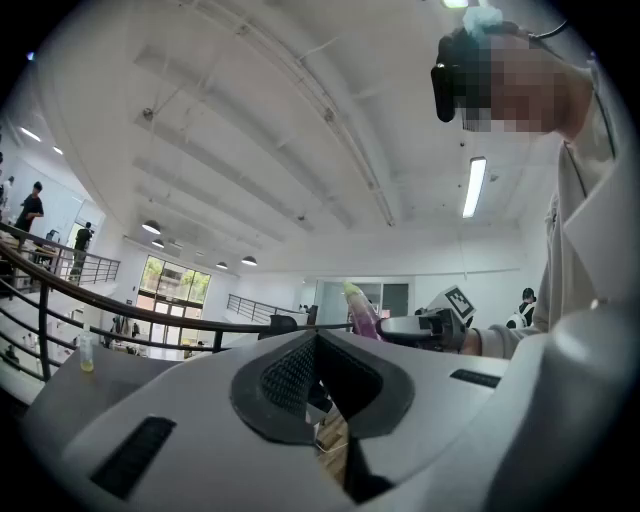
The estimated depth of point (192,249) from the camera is 5.99 meters.
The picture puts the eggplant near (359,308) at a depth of 0.23 meters.
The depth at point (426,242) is 3.09 meters.
